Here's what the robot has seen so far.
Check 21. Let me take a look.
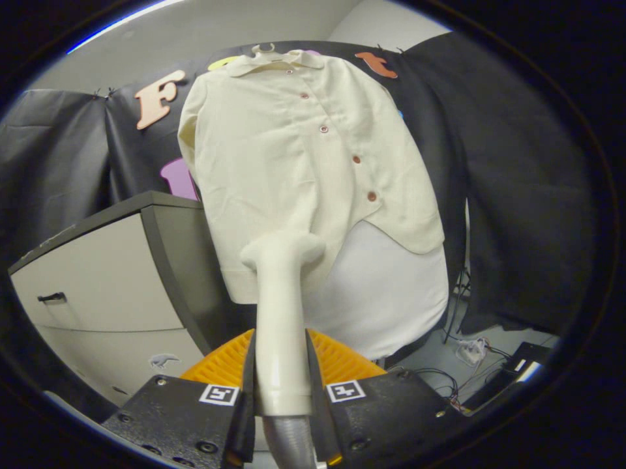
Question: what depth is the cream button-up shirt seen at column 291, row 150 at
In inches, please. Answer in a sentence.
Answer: Relative to the camera, the cream button-up shirt seen at column 291, row 150 sits at a depth of 13 inches.

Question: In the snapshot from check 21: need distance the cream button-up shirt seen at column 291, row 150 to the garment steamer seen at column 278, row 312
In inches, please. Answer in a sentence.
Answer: The cream button-up shirt seen at column 291, row 150 and the garment steamer seen at column 278, row 312 sit about 11 inches from each other.

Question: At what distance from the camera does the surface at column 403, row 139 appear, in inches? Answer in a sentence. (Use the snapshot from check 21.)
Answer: Measured from the camera, the surface at column 403, row 139 is 15 inches away.

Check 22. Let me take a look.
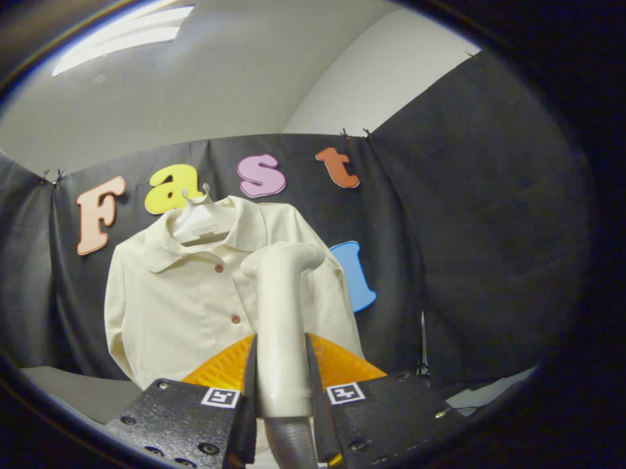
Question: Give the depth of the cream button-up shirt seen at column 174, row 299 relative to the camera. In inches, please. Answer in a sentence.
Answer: The cream button-up shirt seen at column 174, row 299 has a depth from the camera of 11 inches.

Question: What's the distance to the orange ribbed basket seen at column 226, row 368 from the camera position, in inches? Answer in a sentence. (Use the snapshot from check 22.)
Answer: The estimated depth of the orange ribbed basket seen at column 226, row 368 from the camera is 3 inches.

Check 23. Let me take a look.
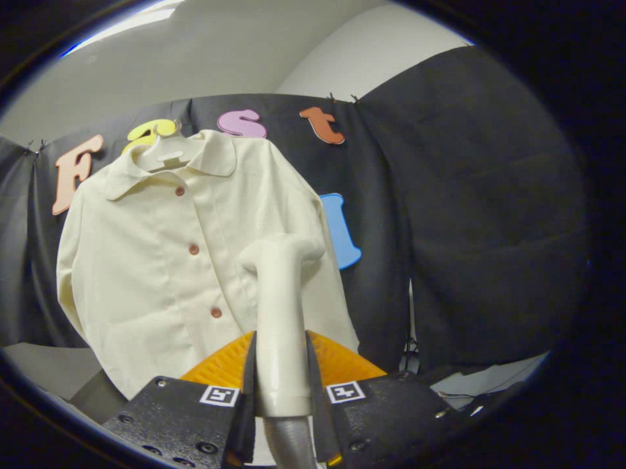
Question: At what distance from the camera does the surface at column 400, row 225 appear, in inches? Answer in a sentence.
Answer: From the lens, the surface at column 400, row 225 is about 36 inches away.

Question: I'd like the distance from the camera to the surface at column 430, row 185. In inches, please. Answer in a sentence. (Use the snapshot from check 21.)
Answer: From where the picture was taken, the surface at column 430, row 185 is about 15 inches away.

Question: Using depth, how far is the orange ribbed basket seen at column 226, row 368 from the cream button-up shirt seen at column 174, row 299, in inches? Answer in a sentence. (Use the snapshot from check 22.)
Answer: The Euclidean distance from the orange ribbed basket seen at column 226, row 368 to the cream button-up shirt seen at column 174, row 299 measures 10 inches.

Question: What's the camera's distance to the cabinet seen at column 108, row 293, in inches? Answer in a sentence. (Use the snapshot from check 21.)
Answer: The distance between the lens and the cabinet seen at column 108, row 293 is 6 inches.

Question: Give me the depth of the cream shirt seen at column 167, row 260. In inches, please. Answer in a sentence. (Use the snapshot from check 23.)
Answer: The z-distance from the camera to the cream shirt seen at column 167, row 260 is 9 inches.

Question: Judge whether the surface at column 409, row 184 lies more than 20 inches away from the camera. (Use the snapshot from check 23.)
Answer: yep

